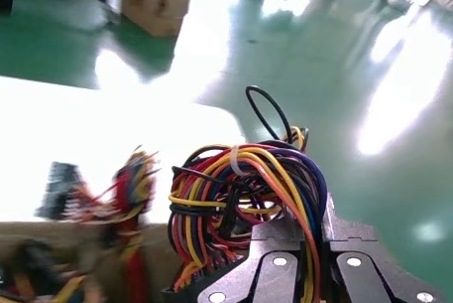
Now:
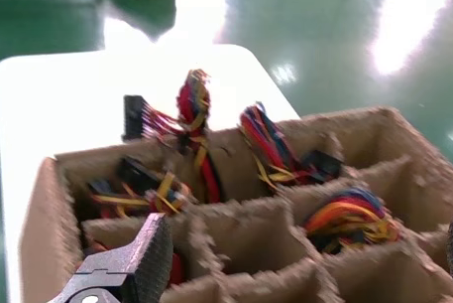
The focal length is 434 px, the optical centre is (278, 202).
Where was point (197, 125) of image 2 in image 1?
[129, 217]
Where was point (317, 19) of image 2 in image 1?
[309, 94]
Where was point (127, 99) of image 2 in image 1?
[57, 167]
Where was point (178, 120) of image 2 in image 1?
[109, 206]
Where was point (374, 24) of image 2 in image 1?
[361, 110]
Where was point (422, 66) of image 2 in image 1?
[400, 159]
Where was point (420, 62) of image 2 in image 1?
[399, 155]
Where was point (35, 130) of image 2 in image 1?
out of view
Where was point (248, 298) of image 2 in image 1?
out of view
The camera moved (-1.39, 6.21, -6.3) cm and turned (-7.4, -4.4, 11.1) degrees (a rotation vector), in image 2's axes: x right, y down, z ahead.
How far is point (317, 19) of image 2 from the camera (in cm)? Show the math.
In image 1: (309, 94)
Lens distortion: small
Corrected for the turn = (309, 94) rotated by (7.4, 4.4, -11.1) degrees = (317, 24)
Disparity in y = 24 - 19 = 5 px, too small to triangulate
Estimated depth: about 272.4 cm
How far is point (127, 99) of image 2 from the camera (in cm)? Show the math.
In image 1: (57, 167)
Lens distortion: small
Corrected for the turn = (57, 167) rotated by (7.4, 4.4, -11.1) degrees = (87, 152)
Disparity in y = 152 - 99 = 53 px
Pixels from centre = 152 - 202 = -50 px
Depth = (focal length * move down - pixels from centre * move ahead) / disparity = (434 * 6.21 - (-50) * (-6.3)) / 53 = (2695.14 - 315) / 53 = 2380.14 / 53 = 44.9 cm
